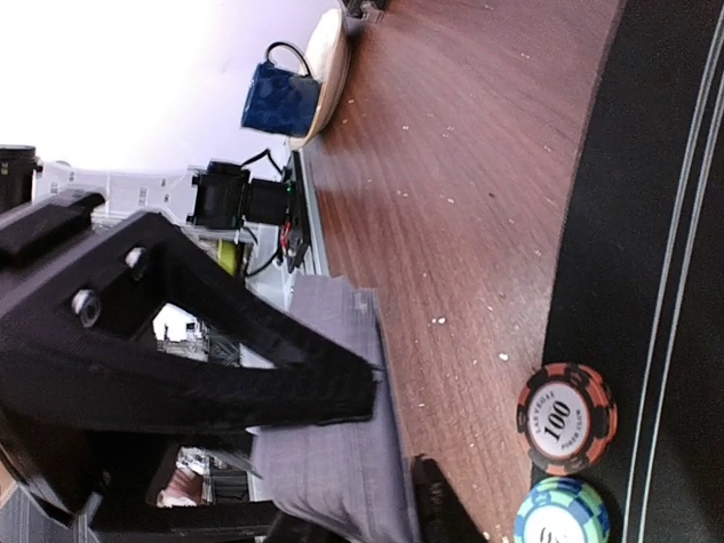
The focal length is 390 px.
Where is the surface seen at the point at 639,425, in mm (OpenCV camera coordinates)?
(87, 49, 94)

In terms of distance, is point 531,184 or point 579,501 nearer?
point 579,501

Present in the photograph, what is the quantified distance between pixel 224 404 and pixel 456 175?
0.177m

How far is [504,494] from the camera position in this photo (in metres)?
0.144

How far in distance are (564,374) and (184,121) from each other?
2.216ft

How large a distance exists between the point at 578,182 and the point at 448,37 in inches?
6.03

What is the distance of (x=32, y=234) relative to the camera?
7.1 centimetres

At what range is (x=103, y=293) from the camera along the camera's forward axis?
0.243 feet

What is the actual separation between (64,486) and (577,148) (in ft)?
0.661

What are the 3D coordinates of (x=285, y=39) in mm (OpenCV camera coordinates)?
(-124, -371, 539)

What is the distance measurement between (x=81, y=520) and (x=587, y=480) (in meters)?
0.166

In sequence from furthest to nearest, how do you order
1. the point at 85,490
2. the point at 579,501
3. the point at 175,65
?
the point at 175,65
the point at 579,501
the point at 85,490

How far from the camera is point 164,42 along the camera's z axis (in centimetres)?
49.0

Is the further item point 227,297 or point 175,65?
point 175,65

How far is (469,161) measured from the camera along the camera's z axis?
0.640 feet

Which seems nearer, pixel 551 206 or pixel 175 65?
pixel 551 206

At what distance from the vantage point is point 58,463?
0.067 meters

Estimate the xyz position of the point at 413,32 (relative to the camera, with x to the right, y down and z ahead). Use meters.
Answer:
(0.040, -0.188, 0.265)

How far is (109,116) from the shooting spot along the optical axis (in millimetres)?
543

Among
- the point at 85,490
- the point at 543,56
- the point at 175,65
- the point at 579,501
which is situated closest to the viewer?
the point at 85,490

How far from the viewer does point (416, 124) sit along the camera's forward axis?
0.823ft

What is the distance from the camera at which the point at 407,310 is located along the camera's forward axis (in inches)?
9.44

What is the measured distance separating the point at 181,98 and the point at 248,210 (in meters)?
0.274
